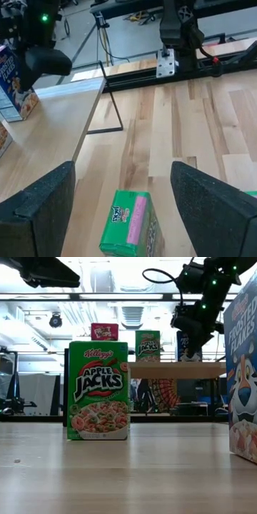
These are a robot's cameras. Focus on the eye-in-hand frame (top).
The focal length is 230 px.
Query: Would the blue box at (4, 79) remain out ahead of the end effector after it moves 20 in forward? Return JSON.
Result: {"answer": false}
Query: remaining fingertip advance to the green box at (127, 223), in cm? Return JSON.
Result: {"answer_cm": 9.7}
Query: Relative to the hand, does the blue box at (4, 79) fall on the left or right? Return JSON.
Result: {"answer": "left"}
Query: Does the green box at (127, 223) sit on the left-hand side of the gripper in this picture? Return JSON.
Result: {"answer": false}
